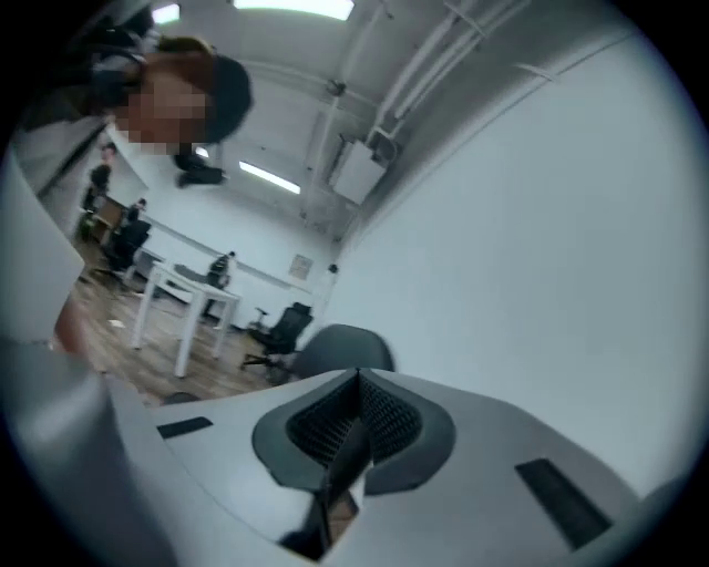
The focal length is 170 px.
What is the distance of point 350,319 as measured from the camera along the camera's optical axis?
151.0cm

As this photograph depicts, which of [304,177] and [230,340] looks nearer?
[230,340]

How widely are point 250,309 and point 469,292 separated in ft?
14.042

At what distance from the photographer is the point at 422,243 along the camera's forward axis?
2.956 ft

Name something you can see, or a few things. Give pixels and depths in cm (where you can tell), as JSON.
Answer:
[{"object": "white table", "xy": [189, 322]}, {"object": "office chair", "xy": [284, 326], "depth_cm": 232.9}]

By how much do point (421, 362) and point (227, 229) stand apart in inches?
194.03

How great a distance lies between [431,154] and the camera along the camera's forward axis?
47.41 inches

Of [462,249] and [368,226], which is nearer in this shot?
[462,249]

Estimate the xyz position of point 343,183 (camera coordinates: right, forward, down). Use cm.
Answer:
(-20.3, 234.7, -155.9)

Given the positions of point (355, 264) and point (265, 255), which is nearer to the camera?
point (355, 264)

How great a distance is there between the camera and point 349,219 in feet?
12.056

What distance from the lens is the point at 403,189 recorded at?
1.542m

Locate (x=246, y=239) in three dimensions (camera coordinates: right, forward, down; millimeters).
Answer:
(-2789, 3698, -1122)

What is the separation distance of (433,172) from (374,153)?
1.137 m

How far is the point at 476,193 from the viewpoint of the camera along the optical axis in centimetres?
60.7

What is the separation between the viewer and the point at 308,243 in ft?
13.960

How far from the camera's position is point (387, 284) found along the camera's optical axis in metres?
1.125

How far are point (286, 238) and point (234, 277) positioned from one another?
1622 millimetres
